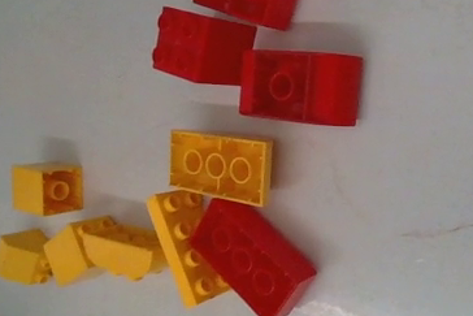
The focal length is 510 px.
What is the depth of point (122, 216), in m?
0.343
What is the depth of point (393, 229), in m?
0.234
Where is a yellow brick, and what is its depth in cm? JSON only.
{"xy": [220, 167], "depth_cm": 26.5}
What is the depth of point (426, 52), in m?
0.218
